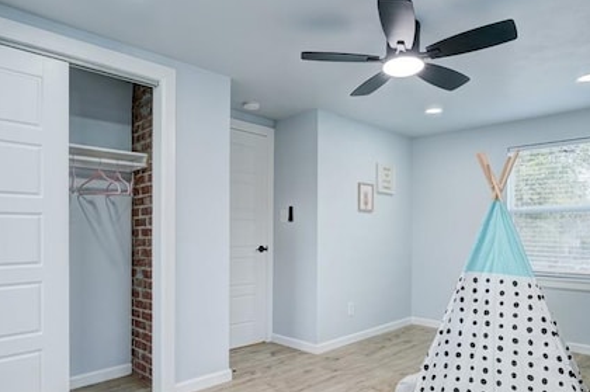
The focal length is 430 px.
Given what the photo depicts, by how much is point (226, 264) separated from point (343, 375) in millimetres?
1333

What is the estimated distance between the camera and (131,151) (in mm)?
3659

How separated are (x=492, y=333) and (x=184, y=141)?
2441 mm

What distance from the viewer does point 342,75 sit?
3420 millimetres

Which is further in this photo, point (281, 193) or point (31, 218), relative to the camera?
point (281, 193)

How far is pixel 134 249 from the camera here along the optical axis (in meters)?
3.59

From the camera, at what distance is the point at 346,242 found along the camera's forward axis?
4563 mm

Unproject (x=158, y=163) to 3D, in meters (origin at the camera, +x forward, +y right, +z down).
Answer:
(3.15, -0.96, -0.22)

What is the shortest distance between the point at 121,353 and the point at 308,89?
2.68 metres

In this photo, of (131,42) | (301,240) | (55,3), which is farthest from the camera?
(301,240)

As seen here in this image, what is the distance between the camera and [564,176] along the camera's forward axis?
14.3 ft

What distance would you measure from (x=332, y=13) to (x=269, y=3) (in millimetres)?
354

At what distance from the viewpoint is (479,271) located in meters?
2.63

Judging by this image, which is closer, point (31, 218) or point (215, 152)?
point (31, 218)

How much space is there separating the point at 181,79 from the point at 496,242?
8.03ft

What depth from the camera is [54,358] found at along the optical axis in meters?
2.55

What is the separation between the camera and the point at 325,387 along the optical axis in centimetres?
325

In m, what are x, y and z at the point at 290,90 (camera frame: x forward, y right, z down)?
(3.81, -0.04, -0.89)

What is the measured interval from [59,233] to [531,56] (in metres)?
3.26

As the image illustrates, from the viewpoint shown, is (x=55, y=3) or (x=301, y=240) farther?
(x=301, y=240)

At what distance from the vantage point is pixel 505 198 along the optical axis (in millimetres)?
4675

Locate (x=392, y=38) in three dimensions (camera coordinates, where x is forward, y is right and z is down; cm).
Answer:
(218, 48, -77)

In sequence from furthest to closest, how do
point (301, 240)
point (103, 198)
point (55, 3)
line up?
point (301, 240), point (103, 198), point (55, 3)
